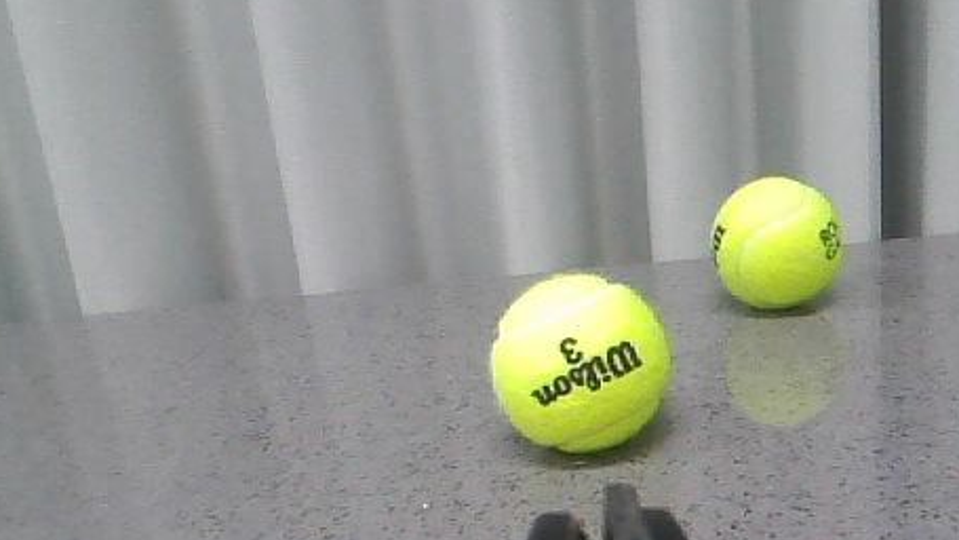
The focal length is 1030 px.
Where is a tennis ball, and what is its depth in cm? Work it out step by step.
Position in the image: (580, 359)
Endpoints: (492, 363), (671, 363)
Size in the image = 671 - 492 = 179 px
Real size: about 6.7 cm
Distance = focal length * real size / size in the image = 1030 * 6.7 / 179 = 38.6 cm
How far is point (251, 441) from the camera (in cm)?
44.4
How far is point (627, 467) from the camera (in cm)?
38.5
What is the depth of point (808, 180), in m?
0.668
